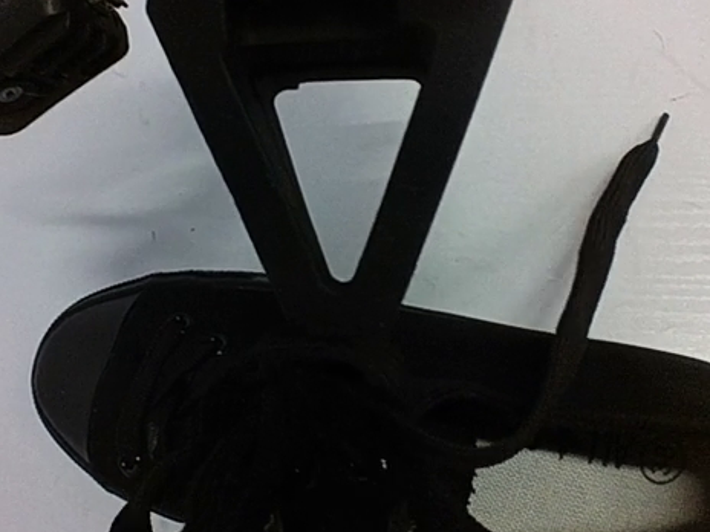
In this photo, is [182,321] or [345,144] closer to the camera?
[182,321]

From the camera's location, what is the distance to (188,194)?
0.783 ft

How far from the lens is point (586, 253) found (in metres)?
0.163

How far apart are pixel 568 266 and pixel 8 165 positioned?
0.378 meters

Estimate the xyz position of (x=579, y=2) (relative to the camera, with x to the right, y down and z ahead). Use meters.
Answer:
(0.105, -0.121, 0.205)

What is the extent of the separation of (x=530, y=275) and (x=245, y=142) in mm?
114

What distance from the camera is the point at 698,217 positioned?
153mm

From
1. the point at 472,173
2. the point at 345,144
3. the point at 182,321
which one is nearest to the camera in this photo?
the point at 182,321

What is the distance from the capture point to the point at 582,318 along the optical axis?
0.156 meters

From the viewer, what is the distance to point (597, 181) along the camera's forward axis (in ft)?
0.564

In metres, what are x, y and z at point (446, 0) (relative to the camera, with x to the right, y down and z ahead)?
(0.015, -0.043, 0.076)

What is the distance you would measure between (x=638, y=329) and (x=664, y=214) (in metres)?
0.043

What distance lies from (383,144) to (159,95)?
0.507 feet

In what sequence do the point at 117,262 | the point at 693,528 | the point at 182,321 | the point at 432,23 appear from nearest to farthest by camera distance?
1. the point at 432,23
2. the point at 693,528
3. the point at 182,321
4. the point at 117,262

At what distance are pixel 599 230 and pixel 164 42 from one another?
0.479 feet

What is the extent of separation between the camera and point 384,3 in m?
0.081

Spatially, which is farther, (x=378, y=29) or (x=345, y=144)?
(x=345, y=144)

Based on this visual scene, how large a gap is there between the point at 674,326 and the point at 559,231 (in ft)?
0.168

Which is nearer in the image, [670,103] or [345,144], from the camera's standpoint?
[670,103]

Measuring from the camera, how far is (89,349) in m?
0.163

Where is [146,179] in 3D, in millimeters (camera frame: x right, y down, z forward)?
(-109, -45, 255)

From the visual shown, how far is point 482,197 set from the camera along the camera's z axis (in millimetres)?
185

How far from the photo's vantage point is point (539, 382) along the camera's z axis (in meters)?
0.119
